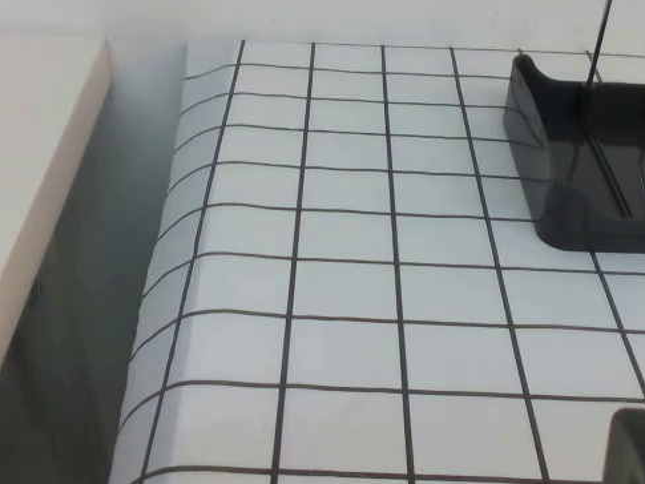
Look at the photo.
Find the distance between point [310, 411] and the camera.
(A) 12.4 inches
(B) 25.6 inches
(A)

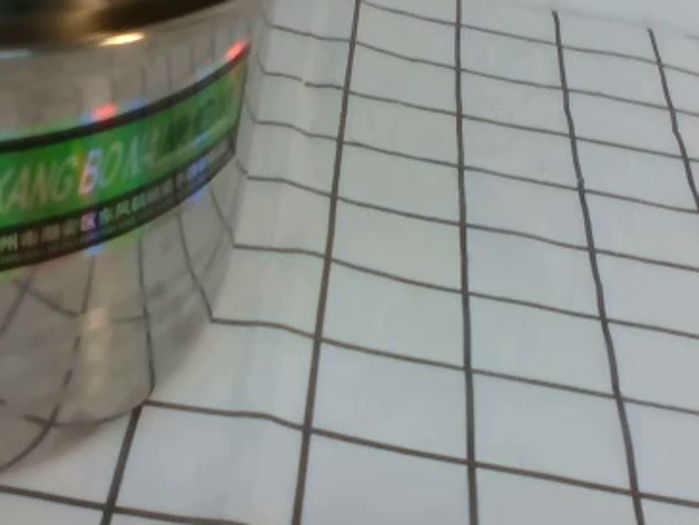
Find the distance between point [556, 394] and the camera.
(A) 6.9 inches
(B) 3.3 inches
(C) 14.3 inches
(C)

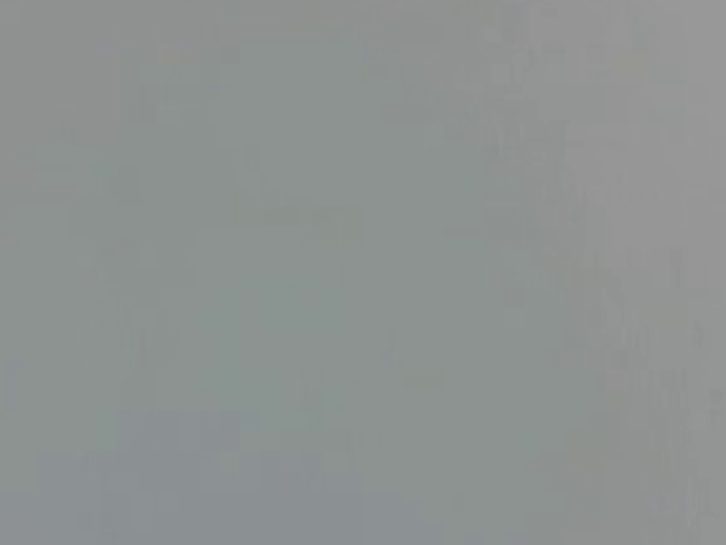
Find the distance between point [564, 301] and the camera.
(A) 11.6 inches
(B) 24.3 inches
(C) 50.6 inches
(B)

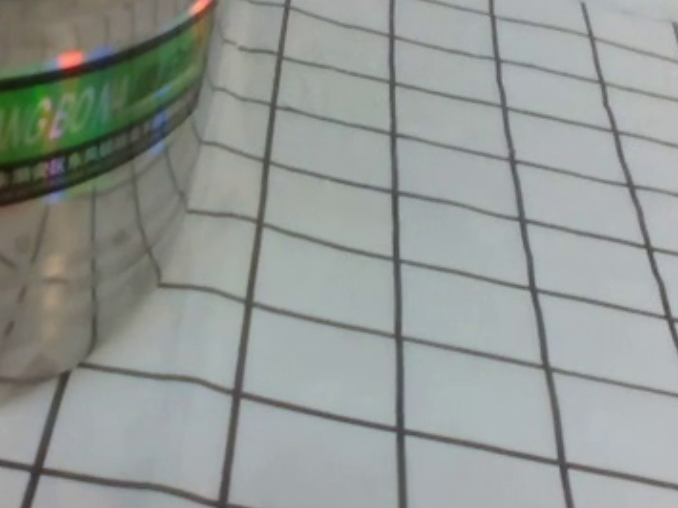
Find the distance between point [529, 14] and the camera.
(A) 10.4 inches
(B) 2.2 inches
(C) 4.8 inches
(D) 22.4 inches
(D)

